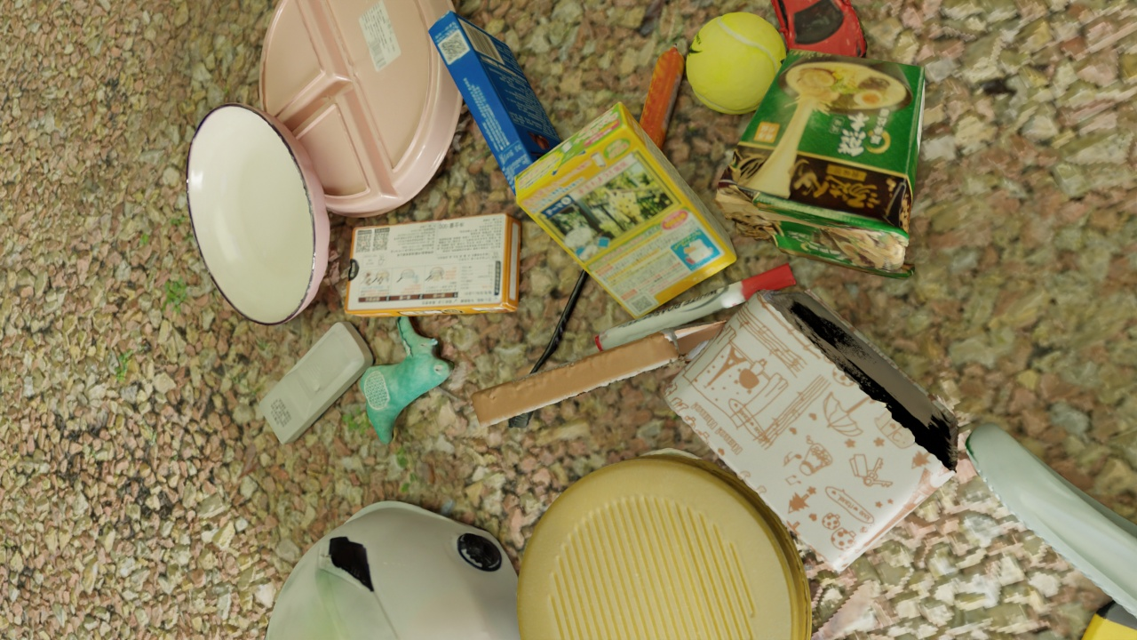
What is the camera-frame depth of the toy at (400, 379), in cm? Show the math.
Edge pixels: (437, 340), (367, 416)
Physical span across the view ≈ 8.7 cm
Apparent span = √((437 − 367)² + (416 − 340)²) = 103 px
Focal length ≈ 820 px
Depth = focal length × physical span / apparent span = 820 × 8.7 / 103 = 69.3 cm
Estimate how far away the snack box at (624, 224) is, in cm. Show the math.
Edge pixels: (560, 142), (683, 292)
Physical span across the view ≈ 13.0 cm
Apparent span = √((683 − 560)² + (292 − 142)²) = 194 px
Depth = focal length × physical span / apparent span = 820 × 13.0 / 194 = 54.9 cm
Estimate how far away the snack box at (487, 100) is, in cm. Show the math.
Edge pixels: (451, 11), (532, 163)
Physical span across the view ≈ 12.8 cm
Apparent span = √((532 − 451)² + (163 − 11)²) = 172 px
Depth = focal length × physical span / apparent span = 820 × 12.8 / 172 = 61.0 cm
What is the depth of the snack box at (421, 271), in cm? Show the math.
Edge pixels: (351, 271), (519, 264)
Physical span across the view ≈ 13.7 cm
Apparent span = √((519 − 351)² + (271 − 264)²) = 168 px
Depth = focal length × physical span / apparent span = 820 × 13.7 / 168 = 66.9 cm
